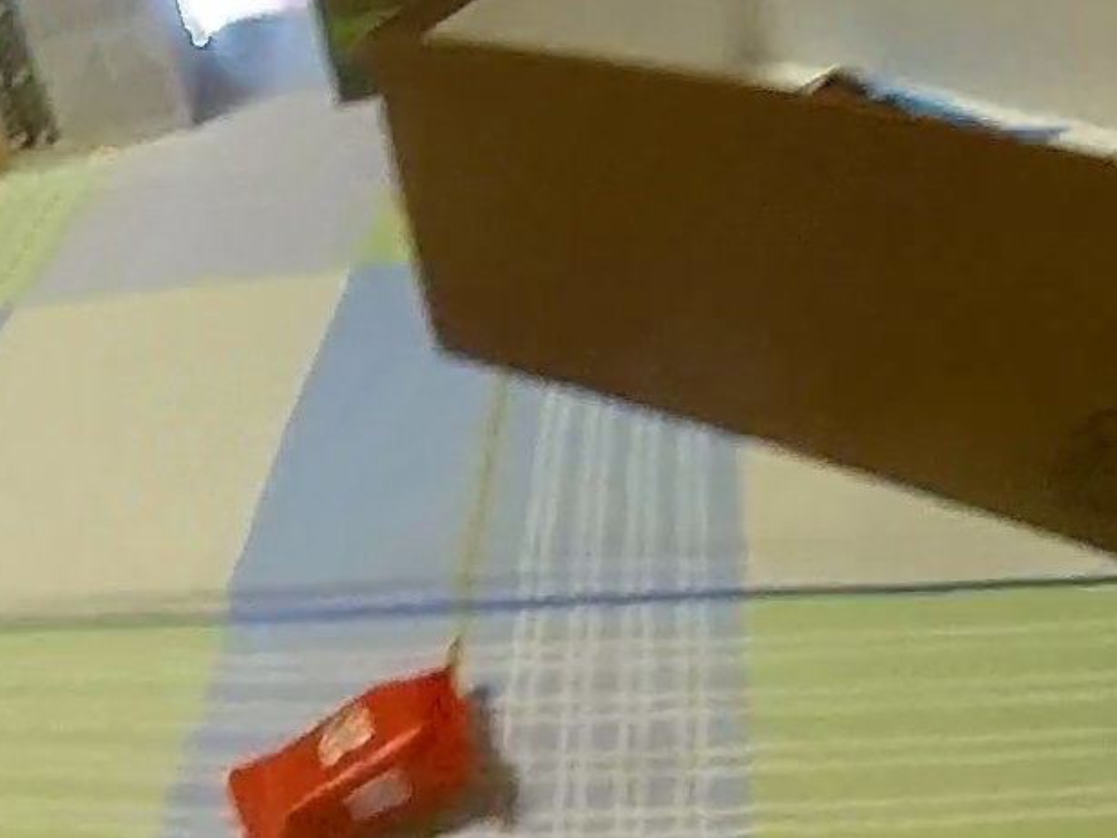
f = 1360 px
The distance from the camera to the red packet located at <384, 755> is 30.8 cm.
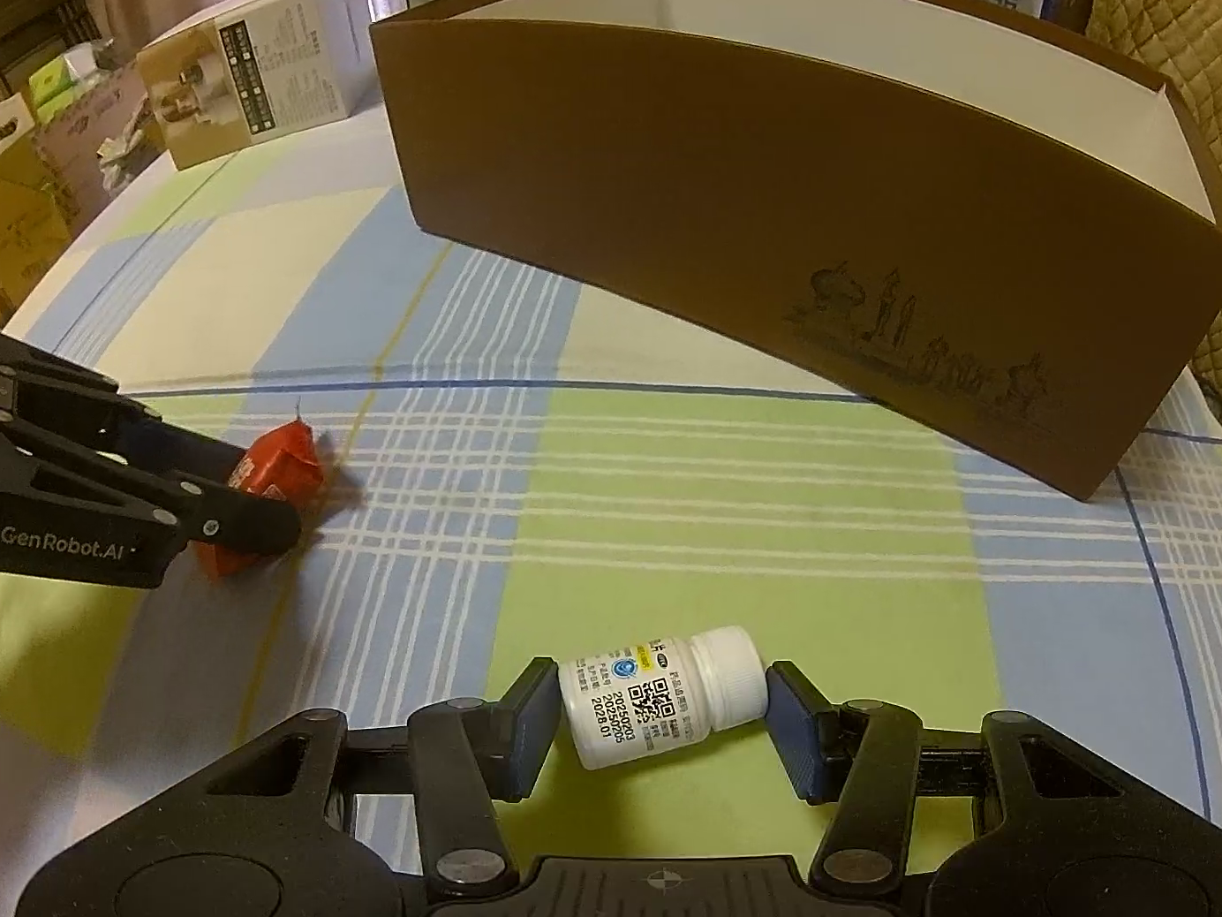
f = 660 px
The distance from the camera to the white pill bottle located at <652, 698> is 13.2 cm.
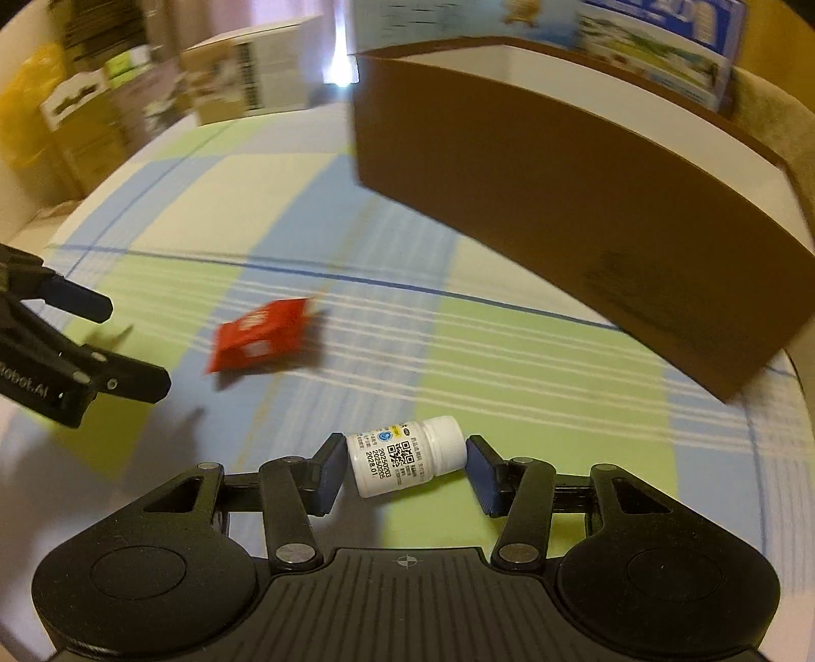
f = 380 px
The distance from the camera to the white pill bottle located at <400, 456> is 13.2 cm.
